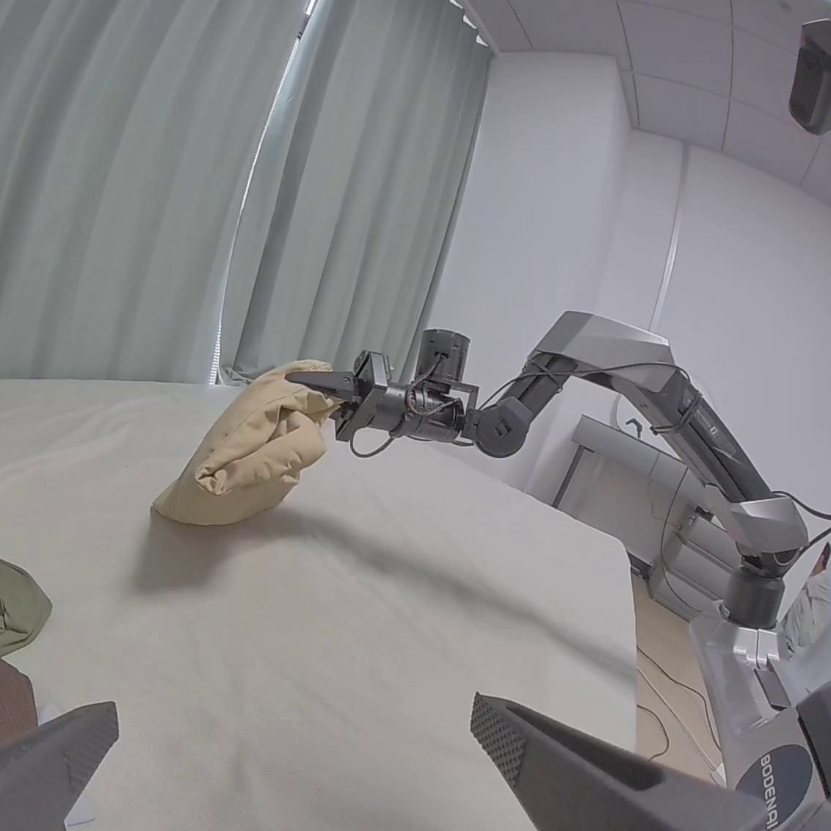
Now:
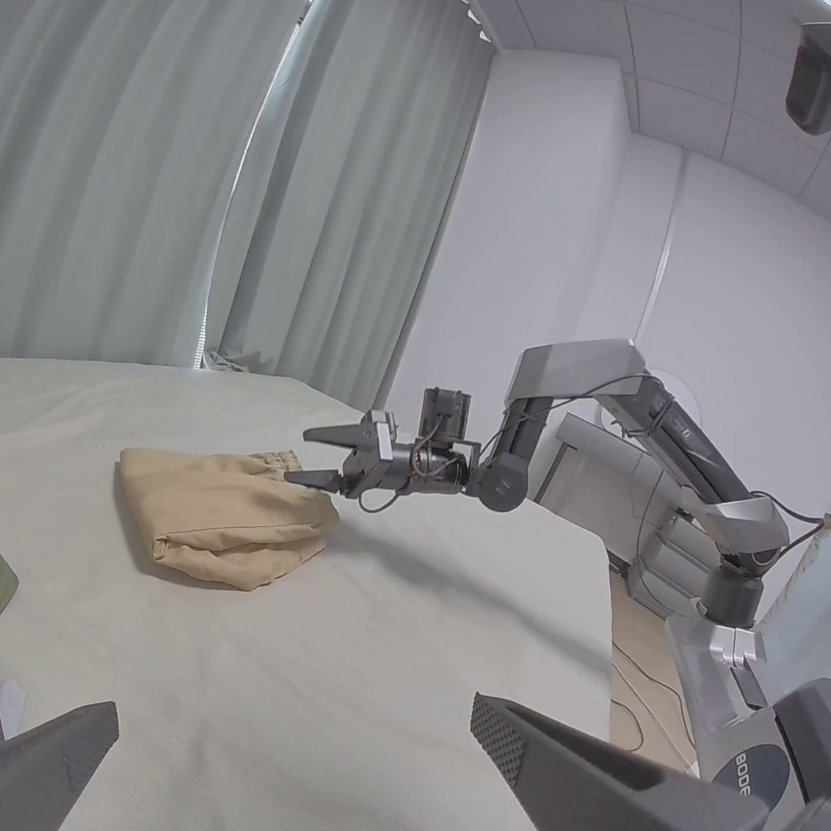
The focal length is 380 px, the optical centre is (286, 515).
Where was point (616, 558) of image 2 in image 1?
[637, 560]
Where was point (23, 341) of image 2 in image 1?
[41, 362]
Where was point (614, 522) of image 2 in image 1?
[633, 524]
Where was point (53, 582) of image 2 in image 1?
[86, 605]
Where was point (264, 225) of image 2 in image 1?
[275, 239]
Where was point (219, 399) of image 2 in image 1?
hidden
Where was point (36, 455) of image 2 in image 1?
[61, 477]
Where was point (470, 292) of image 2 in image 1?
[481, 298]
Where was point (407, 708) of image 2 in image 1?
[438, 722]
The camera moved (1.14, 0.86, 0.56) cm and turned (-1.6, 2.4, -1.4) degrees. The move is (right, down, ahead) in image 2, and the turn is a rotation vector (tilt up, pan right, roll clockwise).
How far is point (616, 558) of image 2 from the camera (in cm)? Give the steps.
Match in image 1: (637, 560)
Lens distortion: too large to triangulate
Depth by eye ≈ 203.6 cm
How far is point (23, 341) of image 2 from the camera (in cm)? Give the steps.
Match in image 1: (41, 362)
Lens distortion: too large to triangulate
Depth by eye ≈ 93.5 cm
